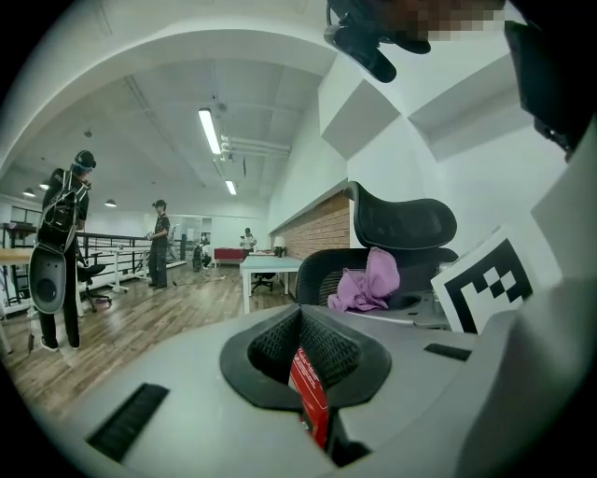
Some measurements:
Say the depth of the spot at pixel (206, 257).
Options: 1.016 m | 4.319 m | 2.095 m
4.319 m
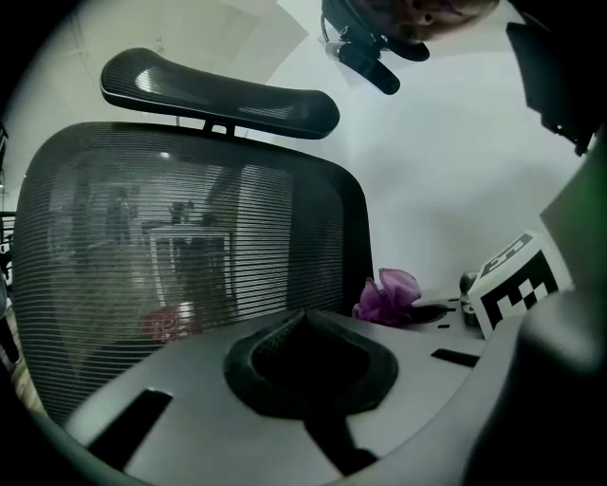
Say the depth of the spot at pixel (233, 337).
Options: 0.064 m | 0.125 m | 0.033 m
0.064 m
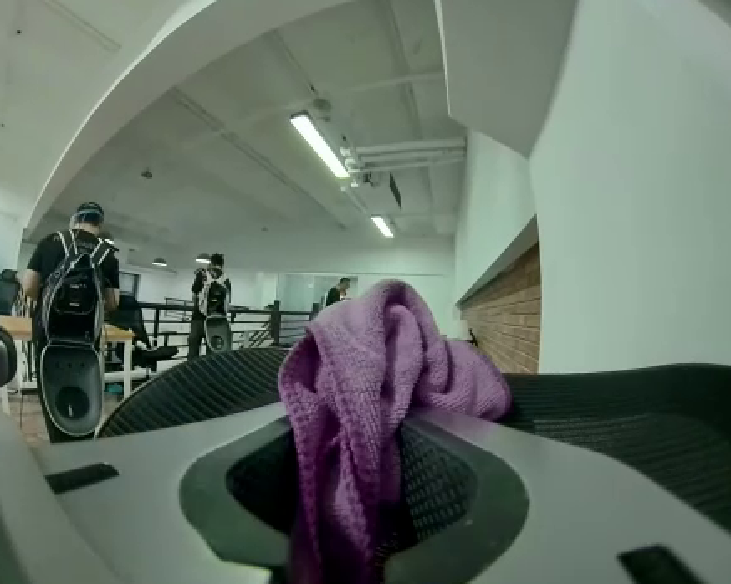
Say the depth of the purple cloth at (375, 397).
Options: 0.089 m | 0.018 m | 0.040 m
0.089 m
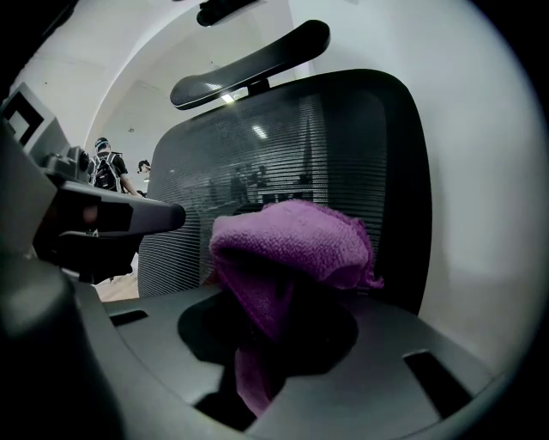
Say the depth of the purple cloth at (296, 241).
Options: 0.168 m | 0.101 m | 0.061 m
0.061 m
